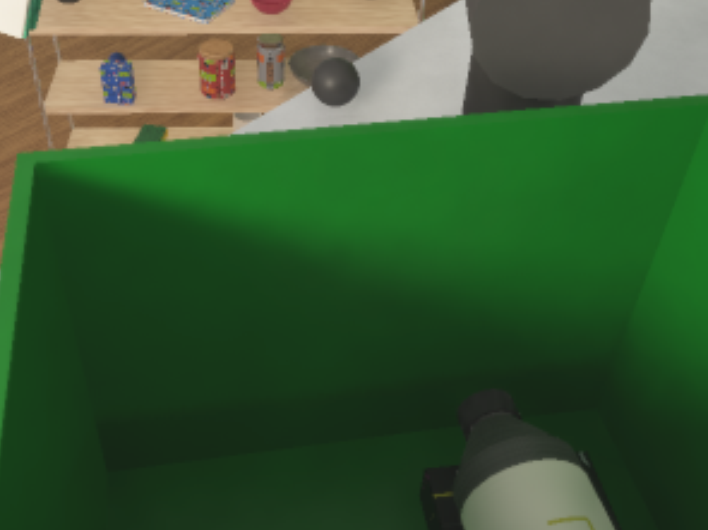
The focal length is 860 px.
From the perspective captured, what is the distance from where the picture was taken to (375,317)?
430mm

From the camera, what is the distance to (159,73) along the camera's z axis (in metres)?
2.044

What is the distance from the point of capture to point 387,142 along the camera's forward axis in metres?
0.354

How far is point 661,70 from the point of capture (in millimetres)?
816

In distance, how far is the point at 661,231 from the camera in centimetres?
42.9

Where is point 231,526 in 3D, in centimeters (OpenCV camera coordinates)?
(-6.5, 13.6, 45.9)

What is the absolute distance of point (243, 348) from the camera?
42.7cm

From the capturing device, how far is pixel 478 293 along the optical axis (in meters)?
0.434

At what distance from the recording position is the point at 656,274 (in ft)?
1.450

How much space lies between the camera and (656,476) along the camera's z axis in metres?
0.470

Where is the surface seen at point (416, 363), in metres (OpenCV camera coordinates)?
(0.032, 0.051, 0.463)

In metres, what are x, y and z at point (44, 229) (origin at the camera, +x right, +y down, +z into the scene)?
(-0.124, -0.014, 0.334)
